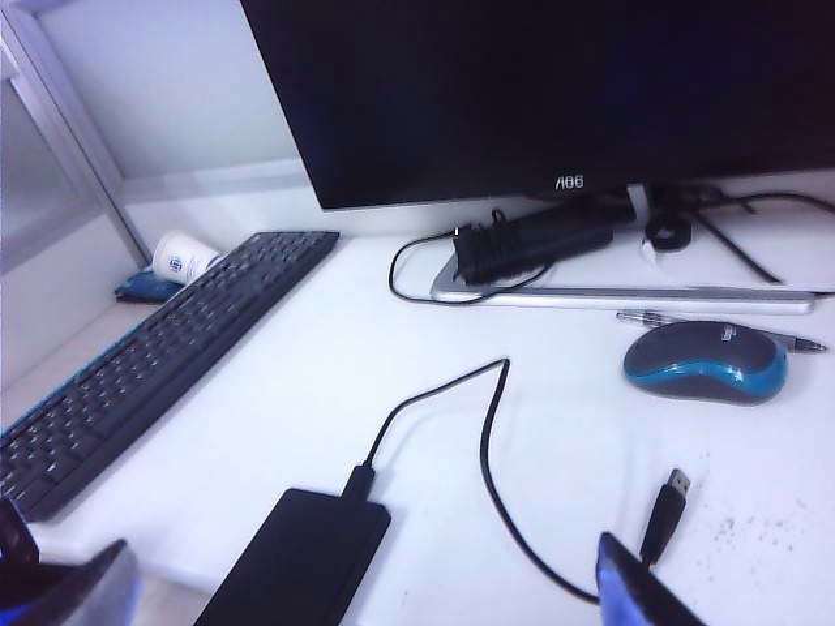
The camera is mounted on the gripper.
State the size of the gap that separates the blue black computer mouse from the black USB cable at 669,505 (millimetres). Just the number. 64
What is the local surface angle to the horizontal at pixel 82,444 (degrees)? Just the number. 3
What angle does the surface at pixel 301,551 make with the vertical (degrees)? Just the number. 89
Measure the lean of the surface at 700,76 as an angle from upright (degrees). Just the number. 1
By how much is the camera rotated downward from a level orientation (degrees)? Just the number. 32
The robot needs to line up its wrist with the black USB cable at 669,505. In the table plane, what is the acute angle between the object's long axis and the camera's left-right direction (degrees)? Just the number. 52
